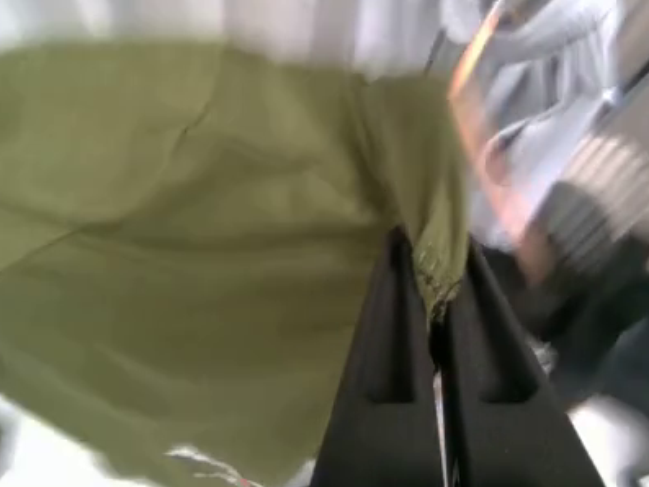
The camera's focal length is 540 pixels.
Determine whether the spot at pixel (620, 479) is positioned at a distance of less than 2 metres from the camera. yes
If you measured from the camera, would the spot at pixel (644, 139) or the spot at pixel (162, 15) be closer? the spot at pixel (162, 15)
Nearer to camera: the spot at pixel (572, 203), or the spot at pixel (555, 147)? the spot at pixel (555, 147)
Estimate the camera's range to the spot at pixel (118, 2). about 1.14 metres
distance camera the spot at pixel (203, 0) about 1.20 metres
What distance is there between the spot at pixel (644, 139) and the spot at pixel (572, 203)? about 0.58 metres
